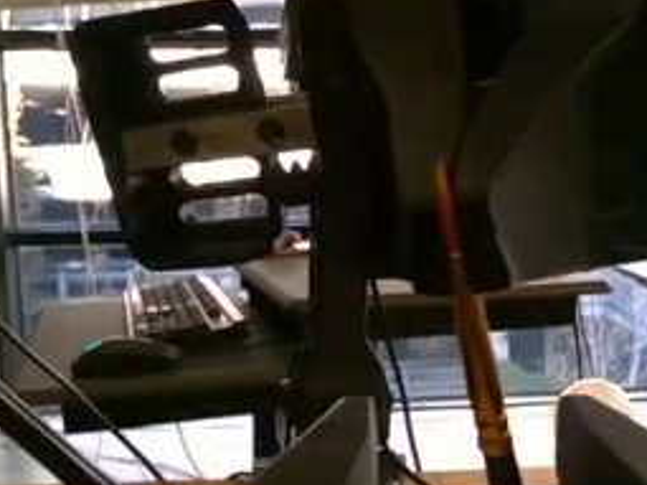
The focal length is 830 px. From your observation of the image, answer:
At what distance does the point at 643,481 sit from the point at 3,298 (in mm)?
3902

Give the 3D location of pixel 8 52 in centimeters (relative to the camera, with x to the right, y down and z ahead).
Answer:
(-130.6, -79.3, 361.3)

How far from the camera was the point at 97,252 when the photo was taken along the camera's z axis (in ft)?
12.215

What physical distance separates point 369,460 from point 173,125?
115 millimetres

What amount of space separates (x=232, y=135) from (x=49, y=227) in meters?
3.722

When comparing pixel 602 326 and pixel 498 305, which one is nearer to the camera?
pixel 498 305

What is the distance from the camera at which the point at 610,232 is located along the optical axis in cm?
14.1

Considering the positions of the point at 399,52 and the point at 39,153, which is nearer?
the point at 399,52

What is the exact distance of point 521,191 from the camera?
0.132 meters

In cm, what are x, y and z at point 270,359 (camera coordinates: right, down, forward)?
(-6.4, 14.6, 102.7)

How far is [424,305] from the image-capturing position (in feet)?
3.496

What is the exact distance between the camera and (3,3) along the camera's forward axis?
350.3cm

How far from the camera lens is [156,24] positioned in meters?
0.179

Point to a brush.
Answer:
(490,455)

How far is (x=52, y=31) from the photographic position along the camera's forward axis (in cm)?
351.9

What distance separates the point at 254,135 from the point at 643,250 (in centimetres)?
8.4

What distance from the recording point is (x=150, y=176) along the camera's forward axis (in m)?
0.189

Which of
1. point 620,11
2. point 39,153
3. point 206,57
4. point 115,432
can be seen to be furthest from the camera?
point 39,153
